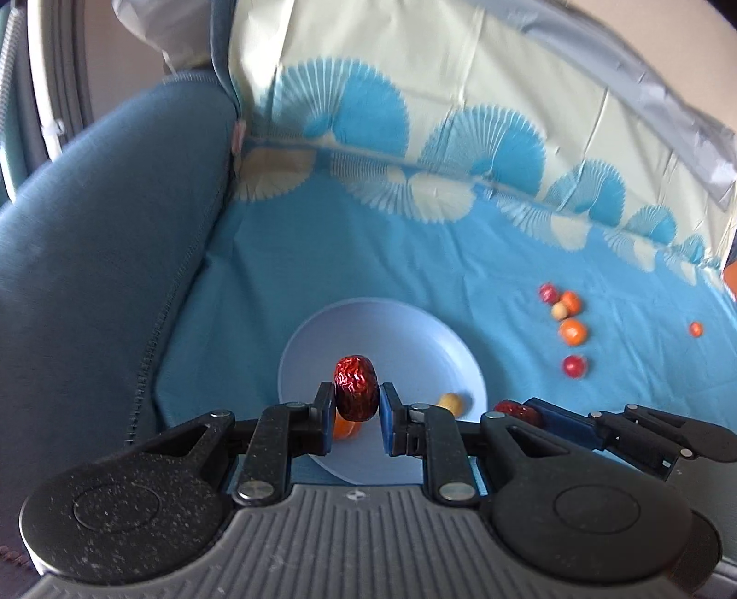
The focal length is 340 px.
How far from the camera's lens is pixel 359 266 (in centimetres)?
43.7

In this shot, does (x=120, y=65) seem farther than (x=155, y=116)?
Yes

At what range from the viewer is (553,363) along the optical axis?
39.3 centimetres

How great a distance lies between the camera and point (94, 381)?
0.175 meters

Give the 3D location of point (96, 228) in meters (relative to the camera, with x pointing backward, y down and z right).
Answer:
(-0.205, -0.062, -0.206)

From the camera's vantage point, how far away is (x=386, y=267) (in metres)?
0.446

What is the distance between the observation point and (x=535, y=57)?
44.4 centimetres

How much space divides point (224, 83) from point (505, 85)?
0.489 m

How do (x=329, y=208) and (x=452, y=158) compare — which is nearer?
(x=329, y=208)

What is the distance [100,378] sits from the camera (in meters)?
0.181

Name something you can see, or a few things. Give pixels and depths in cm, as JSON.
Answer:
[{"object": "shiny red date", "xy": [356, 387], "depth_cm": 13.8}, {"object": "blue cushion", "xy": [115, 231], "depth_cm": 22.4}, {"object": "small orange fruit", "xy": [346, 429], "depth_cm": 27.0}, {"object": "pale blue plate", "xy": [318, 332], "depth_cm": 33.6}, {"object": "blue patterned cloth", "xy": [461, 258], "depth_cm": 48.7}]

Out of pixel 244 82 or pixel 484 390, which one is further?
pixel 244 82

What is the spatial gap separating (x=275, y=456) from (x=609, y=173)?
0.867m

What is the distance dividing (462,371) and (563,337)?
7.75 inches

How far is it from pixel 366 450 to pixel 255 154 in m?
0.492

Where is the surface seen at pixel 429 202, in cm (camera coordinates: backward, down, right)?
(-56.8, -18.3, 12.4)

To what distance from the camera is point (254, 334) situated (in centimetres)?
33.9

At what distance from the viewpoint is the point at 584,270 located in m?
0.544
